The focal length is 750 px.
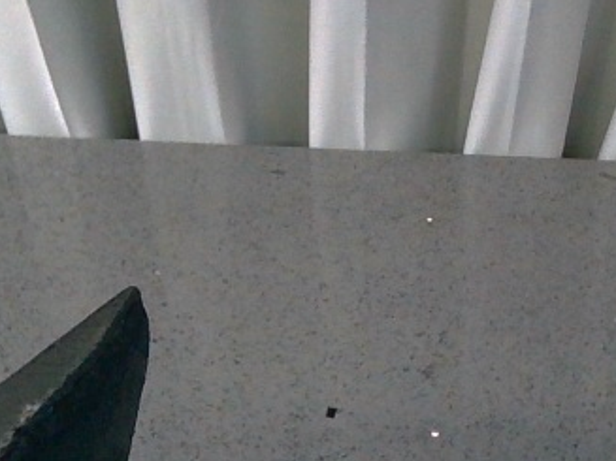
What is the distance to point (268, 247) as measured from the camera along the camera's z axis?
0.550m

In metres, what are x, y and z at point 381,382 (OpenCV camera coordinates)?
(0.044, 0.088, 0.446)

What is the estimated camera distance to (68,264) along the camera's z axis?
0.543 m

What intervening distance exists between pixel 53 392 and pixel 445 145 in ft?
2.018

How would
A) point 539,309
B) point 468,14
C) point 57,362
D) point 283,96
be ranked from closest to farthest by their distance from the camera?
point 57,362
point 539,309
point 468,14
point 283,96

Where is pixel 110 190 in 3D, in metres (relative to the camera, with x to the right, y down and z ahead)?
(-0.155, -0.033, 0.614)

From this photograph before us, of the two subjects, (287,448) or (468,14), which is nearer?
(287,448)

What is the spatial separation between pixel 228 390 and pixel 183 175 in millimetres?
233

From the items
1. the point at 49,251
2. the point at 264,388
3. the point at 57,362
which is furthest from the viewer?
the point at 49,251

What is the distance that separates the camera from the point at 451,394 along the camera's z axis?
1.431 ft

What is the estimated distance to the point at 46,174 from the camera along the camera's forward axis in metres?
0.637

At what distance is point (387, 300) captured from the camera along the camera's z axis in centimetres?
50.1

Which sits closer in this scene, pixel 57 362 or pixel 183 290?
pixel 57 362

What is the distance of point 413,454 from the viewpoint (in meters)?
0.406

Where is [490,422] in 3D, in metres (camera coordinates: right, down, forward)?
(0.102, 0.106, 0.420)

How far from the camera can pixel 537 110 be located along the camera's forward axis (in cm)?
60.1

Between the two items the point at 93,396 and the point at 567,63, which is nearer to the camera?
the point at 93,396

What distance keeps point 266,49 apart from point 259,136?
8.6 cm

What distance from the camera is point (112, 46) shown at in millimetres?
654

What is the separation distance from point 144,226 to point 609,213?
1.167 feet

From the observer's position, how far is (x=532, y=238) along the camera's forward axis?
548mm

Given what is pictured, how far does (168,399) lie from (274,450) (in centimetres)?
7.1

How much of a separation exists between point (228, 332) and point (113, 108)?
296 millimetres
